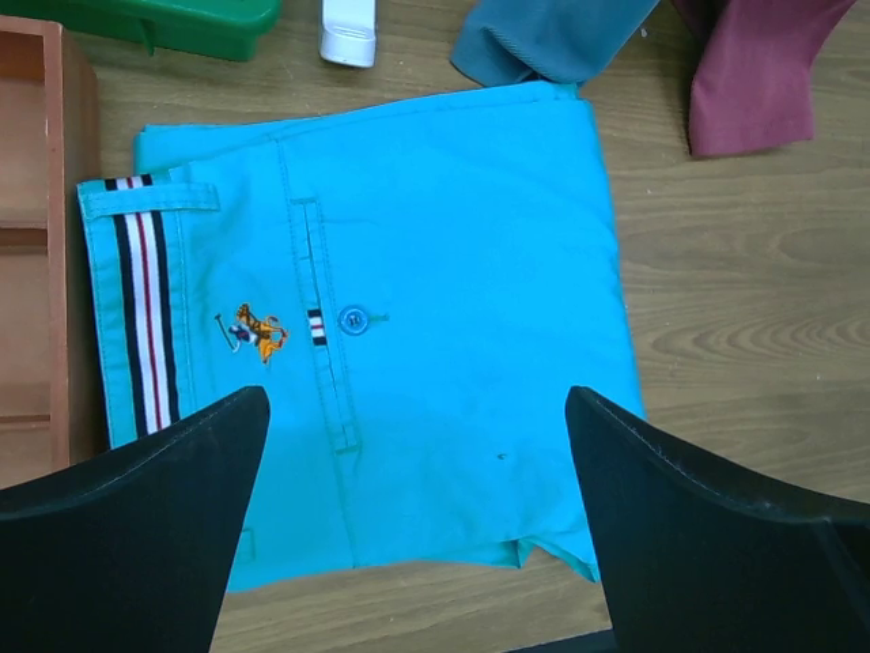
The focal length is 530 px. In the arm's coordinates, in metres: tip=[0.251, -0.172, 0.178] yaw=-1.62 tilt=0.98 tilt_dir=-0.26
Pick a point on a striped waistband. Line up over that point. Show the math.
Striped waistband: at (147, 299)
Spot straight below the gripper: (348, 386)
Error right in the image ≈ -0.094 m
Error up in the image ≈ 0.040 m
Image right, in the arm's axes = (cos(yaw), sin(yaw)) = (cos(-1.62), sin(-1.62)) = (-0.049, -0.999)
Image up, in the arm's axes = (-sin(yaw), cos(yaw)) = (0.999, -0.049)
Move = error right × image right + error up × image up = -0.094 × (-0.049, -0.999) + 0.040 × (0.999, -0.049) = (0.045, 0.092) m
Goal = tip + move = (0.251, -0.172) + (0.045, 0.092) = (0.296, -0.080) m
Distance to move = √(0.045² + 0.092²) = 0.102 m
Lined up to begin with (within 0.02 m)? 0.102 ≥ 0.02, so no
